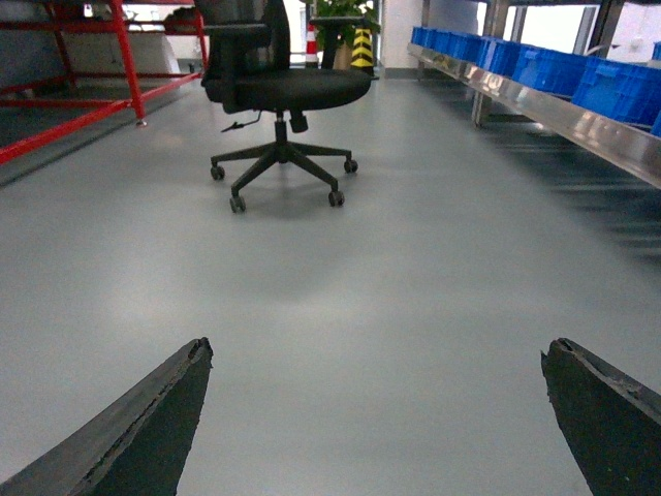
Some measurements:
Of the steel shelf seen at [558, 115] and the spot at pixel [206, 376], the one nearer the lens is the spot at pixel [206, 376].
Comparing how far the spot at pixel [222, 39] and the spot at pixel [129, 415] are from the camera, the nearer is the spot at pixel [129, 415].
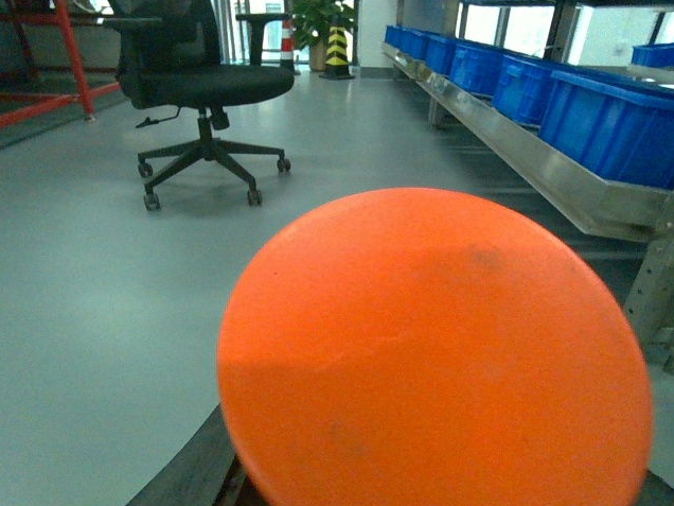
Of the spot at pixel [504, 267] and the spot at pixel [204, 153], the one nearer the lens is the spot at pixel [504, 267].
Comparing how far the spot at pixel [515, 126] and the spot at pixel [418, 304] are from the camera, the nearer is the spot at pixel [418, 304].
